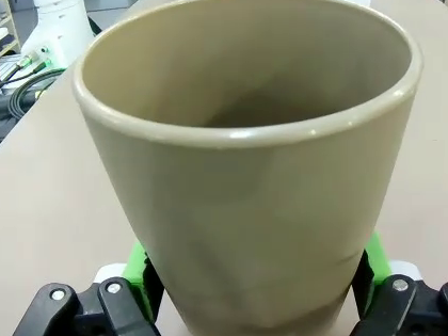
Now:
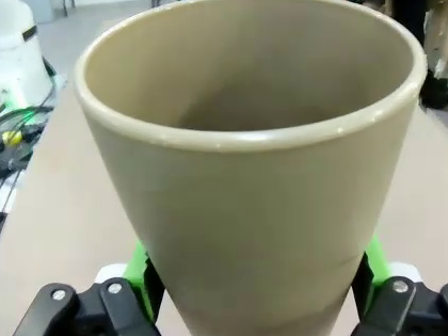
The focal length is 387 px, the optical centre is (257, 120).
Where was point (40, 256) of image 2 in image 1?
[2, 208]
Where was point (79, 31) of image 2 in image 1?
hidden
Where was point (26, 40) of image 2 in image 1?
out of view
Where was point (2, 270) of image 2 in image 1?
out of view
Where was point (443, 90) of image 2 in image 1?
out of view
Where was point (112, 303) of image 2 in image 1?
on the gripper
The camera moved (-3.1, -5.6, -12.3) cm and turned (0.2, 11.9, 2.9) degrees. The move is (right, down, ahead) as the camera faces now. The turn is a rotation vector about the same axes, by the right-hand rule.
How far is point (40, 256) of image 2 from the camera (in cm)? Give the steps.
In image 1: (2, 208)
Lens distortion: too large to triangulate
Depth: about 33.9 cm
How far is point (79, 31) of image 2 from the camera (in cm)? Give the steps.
In image 1: hidden, so can't triangulate
Depth: about 313.5 cm
